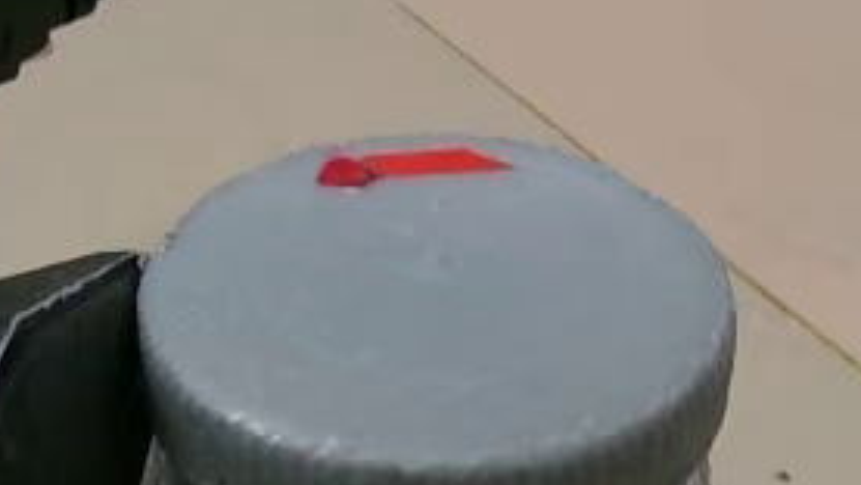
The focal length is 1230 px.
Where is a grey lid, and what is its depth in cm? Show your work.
Position in the image: (436, 306)
Endpoints: (141, 345), (732, 345)
Apparent span = 732 - 141 = 591 px
Actual span: about 4.3 cm
Depth = focal length * actual span / apparent span = 1230 * 4.3 / 591 = 8.9 cm
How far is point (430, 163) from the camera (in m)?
0.103
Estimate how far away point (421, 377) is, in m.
0.079
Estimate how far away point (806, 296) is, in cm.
40.7
